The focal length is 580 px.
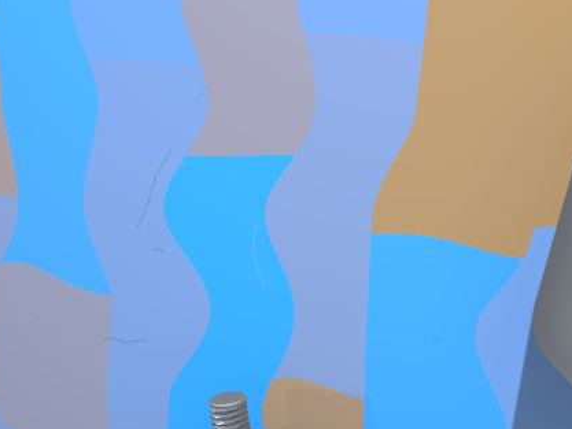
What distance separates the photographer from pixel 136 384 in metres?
0.225

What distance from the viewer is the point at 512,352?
203mm

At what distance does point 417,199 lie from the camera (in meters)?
0.205

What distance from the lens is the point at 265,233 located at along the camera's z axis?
213mm

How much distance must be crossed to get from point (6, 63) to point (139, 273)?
0.094m

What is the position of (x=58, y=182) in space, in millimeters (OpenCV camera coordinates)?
(-88, -12, 224)

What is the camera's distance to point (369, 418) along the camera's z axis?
0.697ft

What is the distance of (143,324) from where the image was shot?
223 millimetres

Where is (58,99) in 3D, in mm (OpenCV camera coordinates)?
(-86, -43, 221)

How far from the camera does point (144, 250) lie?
0.221m

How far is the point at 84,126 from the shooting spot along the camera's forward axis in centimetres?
22.1

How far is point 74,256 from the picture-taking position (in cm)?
22.5

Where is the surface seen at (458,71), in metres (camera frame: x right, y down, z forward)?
(0.058, -0.047, 0.200)
